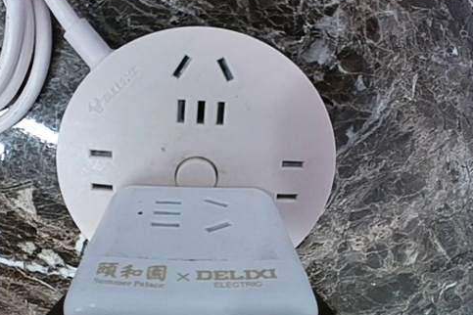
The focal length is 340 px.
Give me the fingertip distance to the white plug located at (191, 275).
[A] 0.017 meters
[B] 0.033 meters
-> [B]
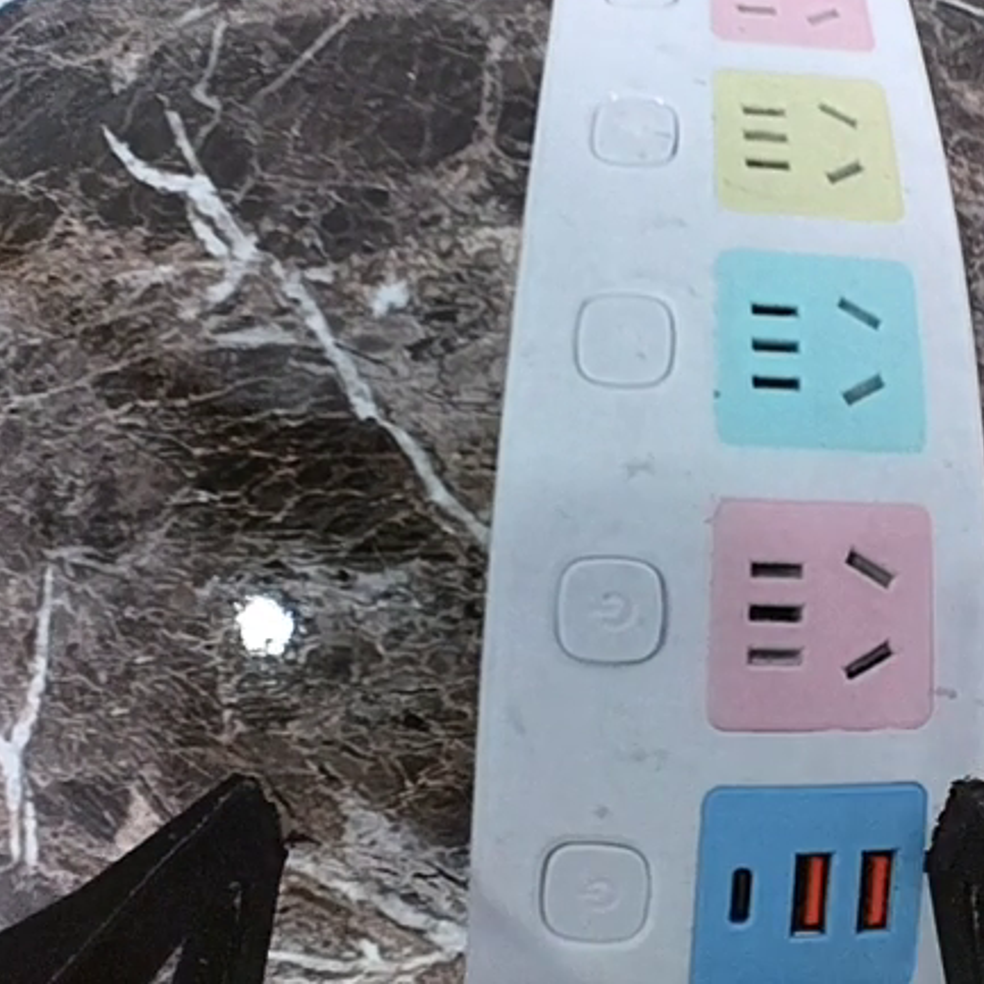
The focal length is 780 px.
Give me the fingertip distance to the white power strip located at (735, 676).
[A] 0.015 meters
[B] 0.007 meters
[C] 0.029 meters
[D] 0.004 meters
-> [C]
